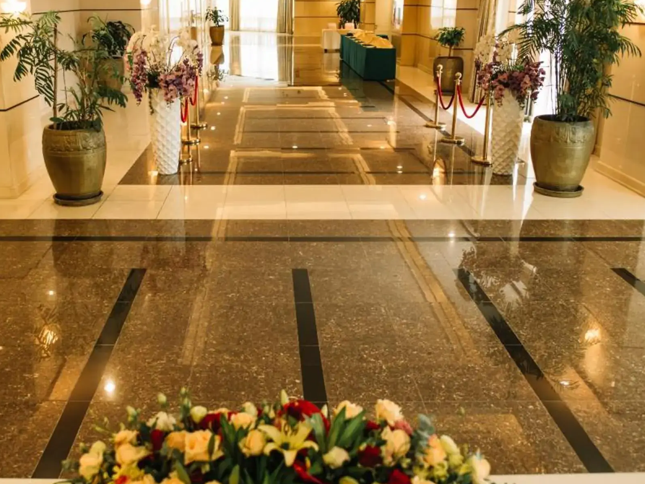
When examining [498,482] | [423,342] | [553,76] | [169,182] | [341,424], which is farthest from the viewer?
[553,76]

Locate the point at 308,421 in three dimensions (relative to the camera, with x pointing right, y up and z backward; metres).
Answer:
(-0.03, -0.38, -1.46)

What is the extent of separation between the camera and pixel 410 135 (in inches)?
414

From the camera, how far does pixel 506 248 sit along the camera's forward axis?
599 cm

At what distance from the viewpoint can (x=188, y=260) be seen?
548 centimetres

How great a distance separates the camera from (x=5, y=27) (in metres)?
6.47

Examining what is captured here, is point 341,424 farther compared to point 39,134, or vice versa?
point 39,134

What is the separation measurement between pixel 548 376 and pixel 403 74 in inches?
578

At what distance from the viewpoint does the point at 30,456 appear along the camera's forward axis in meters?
3.19

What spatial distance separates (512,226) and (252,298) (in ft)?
9.46

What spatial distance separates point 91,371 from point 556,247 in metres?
4.06

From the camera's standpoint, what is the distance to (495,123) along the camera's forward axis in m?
8.02

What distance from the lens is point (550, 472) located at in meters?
3.27

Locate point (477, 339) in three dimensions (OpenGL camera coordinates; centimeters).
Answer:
(97, -61, -444)

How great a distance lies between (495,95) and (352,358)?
15.3 feet

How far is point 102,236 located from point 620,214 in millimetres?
5038

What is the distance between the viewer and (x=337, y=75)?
18.1m

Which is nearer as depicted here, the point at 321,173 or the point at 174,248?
the point at 174,248

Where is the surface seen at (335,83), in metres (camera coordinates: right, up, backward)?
(0.29, 3.92, -16.61)

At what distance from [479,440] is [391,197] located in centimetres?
416

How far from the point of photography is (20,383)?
3751mm

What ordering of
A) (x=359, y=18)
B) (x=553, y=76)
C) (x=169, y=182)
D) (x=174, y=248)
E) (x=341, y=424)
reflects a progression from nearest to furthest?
(x=341, y=424)
(x=174, y=248)
(x=169, y=182)
(x=553, y=76)
(x=359, y=18)

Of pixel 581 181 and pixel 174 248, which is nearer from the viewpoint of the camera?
pixel 174 248
